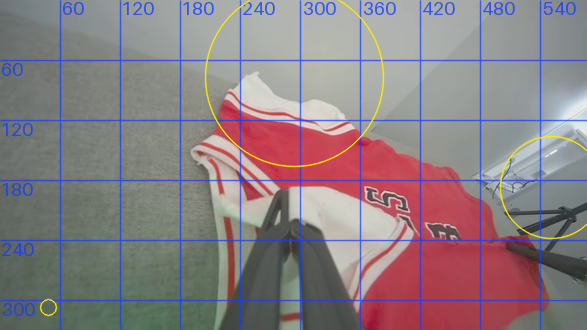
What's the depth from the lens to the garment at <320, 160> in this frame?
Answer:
9 in
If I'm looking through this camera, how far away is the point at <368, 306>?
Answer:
5 in
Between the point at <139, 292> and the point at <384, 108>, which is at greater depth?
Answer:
the point at <384, 108>
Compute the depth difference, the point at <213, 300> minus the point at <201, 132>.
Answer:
-3 in
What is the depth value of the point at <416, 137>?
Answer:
34 in
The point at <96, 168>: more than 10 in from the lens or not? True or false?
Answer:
false
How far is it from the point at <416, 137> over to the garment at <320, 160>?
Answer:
31 in
